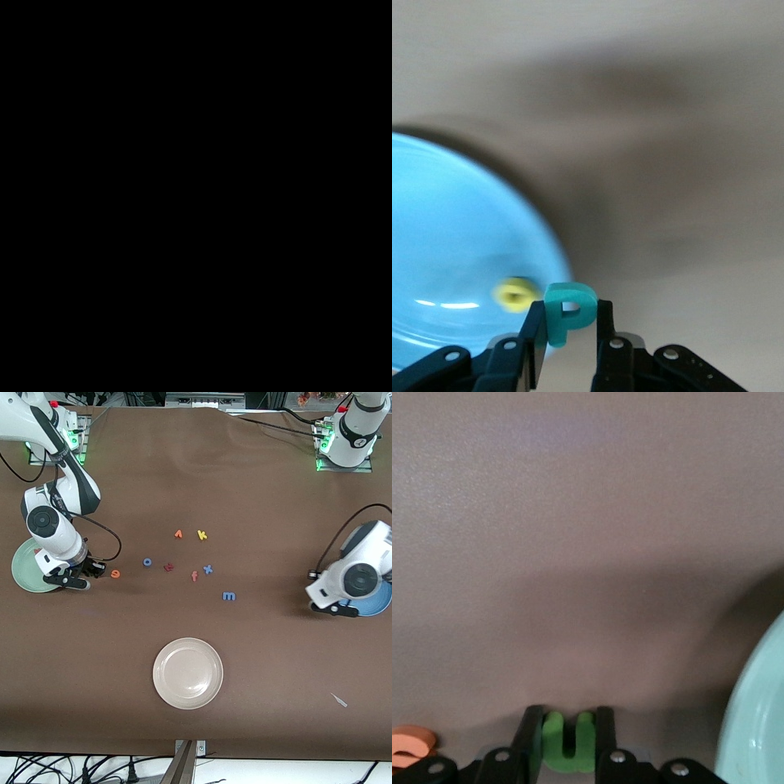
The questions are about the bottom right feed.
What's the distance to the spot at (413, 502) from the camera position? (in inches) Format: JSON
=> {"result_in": 5.8}
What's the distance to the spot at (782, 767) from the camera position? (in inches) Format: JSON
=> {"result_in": 5.8}
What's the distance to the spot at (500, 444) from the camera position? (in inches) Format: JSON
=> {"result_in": 5.6}
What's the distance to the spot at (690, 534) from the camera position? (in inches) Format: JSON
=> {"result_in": 5.7}
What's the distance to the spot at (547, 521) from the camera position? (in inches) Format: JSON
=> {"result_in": 5.7}
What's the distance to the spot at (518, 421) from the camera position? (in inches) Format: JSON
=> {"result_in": 5.6}
